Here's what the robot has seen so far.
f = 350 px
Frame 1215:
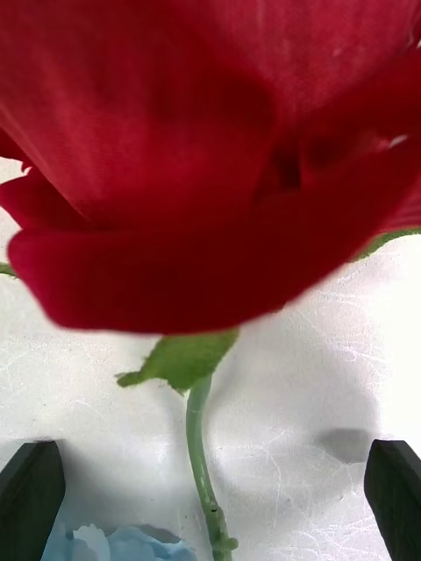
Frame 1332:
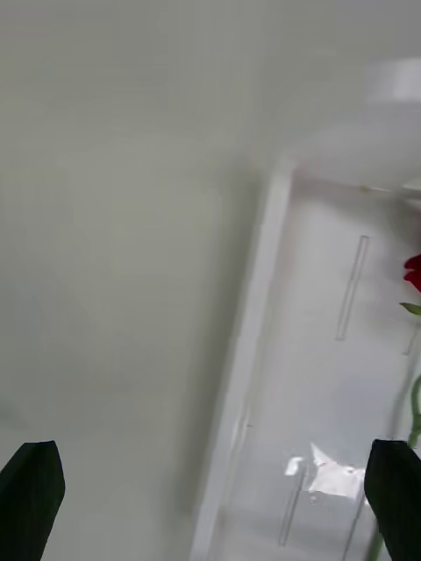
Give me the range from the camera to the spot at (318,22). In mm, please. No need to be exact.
224 millimetres
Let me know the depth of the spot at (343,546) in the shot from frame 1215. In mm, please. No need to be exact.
115 millimetres
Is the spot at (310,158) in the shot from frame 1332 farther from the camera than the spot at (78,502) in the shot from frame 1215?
yes
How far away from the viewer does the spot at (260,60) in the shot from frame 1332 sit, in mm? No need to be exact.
232 millimetres
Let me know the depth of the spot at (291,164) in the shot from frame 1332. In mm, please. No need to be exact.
239 millimetres
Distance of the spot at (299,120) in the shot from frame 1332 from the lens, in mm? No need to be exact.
234 millimetres
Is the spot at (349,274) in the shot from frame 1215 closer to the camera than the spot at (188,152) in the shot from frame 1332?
yes
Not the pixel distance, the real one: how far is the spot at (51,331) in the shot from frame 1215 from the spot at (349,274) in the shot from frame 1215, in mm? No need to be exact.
85 millimetres
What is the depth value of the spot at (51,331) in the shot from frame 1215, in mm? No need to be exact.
96 millimetres
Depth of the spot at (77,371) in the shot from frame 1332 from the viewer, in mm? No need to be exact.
284 millimetres
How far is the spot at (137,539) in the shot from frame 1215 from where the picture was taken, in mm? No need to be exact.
108 millimetres
